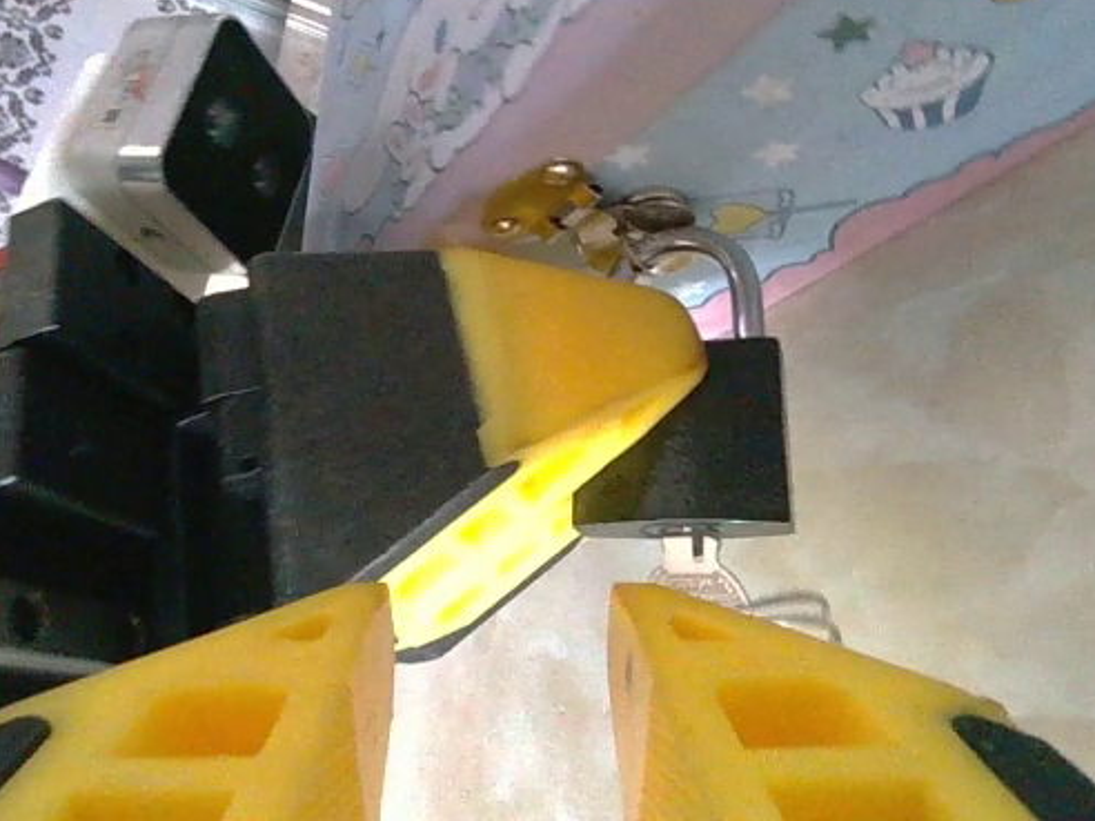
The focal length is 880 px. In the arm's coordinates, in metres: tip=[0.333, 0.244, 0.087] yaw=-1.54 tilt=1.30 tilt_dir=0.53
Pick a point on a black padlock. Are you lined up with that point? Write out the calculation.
Black padlock: at (702, 450)
Going straight down, the gripper lands at: (965, 676)
Gap right in the image ≈ -0.004 m
Gap up in the image ≈ 0.029 m
Image right, in the arm's axes = (cos(yaw), sin(yaw)) = (cos(-1.54), sin(-1.54)) = (0.031, -1.000)
Image up, in the arm's axes = (-sin(yaw), cos(yaw)) = (1.000, 0.031)
Move = gap right · image right + gap up · image up = -0.004 · (0.031, -1.000) + 0.029 · (1.000, 0.031) = (0.029, 0.005) m
New position = tip + move = (0.333, 0.244) + (0.029, 0.005) = (0.362, 0.249) m
Distance to move = √(0.029² + 0.005²) = 0.029 m
Lined up (within 0.02 m)? 0.029 ≥ 0.02, so no
